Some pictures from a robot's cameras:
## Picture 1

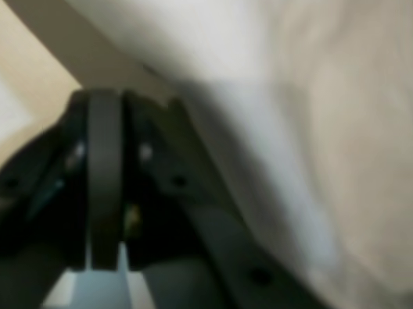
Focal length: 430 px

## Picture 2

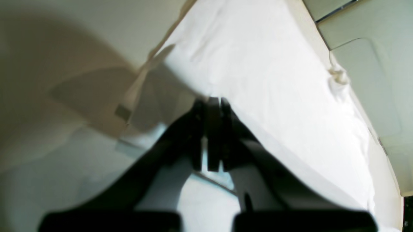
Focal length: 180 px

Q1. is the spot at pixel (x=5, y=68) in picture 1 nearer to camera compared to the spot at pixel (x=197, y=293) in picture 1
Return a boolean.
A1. false

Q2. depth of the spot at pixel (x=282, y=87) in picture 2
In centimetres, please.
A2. 30.1cm

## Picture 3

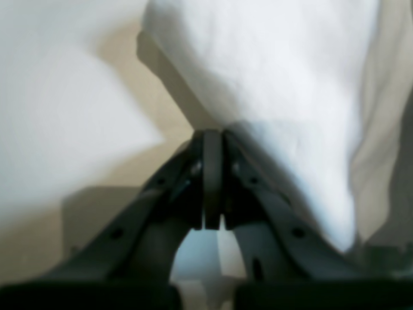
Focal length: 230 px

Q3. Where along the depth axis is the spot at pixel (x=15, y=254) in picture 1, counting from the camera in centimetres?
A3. 7.2cm

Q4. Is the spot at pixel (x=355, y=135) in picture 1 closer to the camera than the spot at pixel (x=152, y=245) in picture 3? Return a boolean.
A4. false

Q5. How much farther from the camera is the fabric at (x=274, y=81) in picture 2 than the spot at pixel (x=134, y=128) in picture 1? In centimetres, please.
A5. 18.8cm

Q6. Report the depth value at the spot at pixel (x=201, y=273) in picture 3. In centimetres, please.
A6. 15.2cm

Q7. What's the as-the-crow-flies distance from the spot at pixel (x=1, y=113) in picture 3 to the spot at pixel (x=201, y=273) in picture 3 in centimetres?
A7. 15.2cm

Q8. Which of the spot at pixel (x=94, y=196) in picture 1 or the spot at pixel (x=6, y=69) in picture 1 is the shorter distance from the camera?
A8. the spot at pixel (x=94, y=196) in picture 1

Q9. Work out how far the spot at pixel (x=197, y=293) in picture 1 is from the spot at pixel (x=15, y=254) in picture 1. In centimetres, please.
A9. 3.3cm

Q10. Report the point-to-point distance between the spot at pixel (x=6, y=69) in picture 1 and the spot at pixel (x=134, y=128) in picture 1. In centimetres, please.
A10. 5.2cm

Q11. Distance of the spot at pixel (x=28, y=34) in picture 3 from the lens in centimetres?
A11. 12.6cm

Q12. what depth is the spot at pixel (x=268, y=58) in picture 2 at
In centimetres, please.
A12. 29.6cm

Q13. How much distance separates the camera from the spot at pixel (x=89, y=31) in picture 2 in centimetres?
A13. 13.8cm

